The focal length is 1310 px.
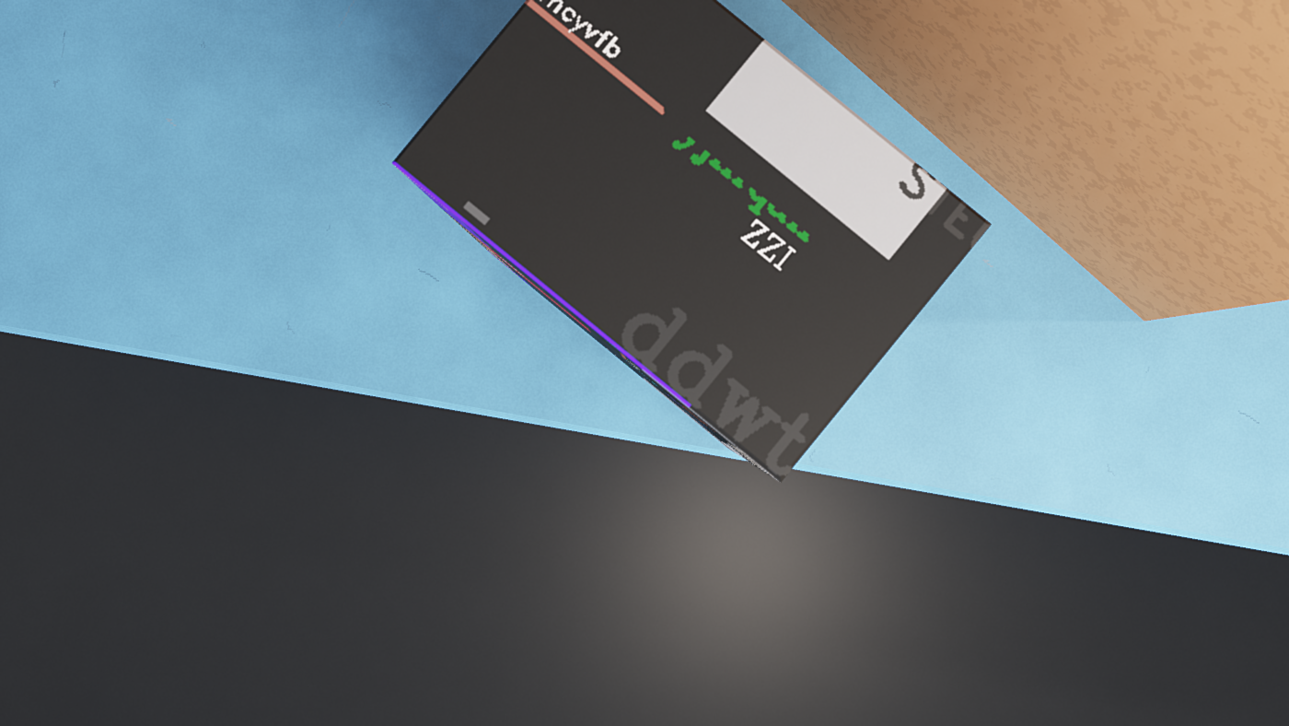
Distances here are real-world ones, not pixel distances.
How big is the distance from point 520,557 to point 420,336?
2.378 feet

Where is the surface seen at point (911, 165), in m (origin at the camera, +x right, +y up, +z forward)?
(0.050, 0.037, 0.242)

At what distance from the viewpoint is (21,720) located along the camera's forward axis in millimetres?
1102

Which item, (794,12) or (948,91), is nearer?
(948,91)

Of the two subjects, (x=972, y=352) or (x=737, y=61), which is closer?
(x=737, y=61)

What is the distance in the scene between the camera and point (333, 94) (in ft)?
1.325

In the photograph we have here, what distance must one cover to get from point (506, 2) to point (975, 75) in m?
0.149

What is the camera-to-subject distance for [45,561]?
1.105 meters

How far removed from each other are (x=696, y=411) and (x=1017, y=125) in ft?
0.512

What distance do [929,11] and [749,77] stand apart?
10.6 centimetres

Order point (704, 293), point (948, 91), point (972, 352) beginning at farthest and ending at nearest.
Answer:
point (972, 352) > point (948, 91) > point (704, 293)

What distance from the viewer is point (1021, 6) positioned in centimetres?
28.8

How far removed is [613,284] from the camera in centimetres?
24.1

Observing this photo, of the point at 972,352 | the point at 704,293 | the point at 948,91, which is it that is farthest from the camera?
the point at 972,352

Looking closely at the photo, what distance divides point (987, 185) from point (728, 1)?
0.322 feet

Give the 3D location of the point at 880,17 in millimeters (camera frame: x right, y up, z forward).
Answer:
(64, 94, 355)

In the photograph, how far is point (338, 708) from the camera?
1.102 metres

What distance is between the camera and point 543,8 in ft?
0.796

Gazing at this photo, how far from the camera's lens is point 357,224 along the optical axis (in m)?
0.403

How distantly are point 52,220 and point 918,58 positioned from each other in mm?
265

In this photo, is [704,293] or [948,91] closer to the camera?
[704,293]

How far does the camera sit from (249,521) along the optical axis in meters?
1.106

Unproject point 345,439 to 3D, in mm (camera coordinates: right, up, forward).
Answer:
(-253, -65, 1107)
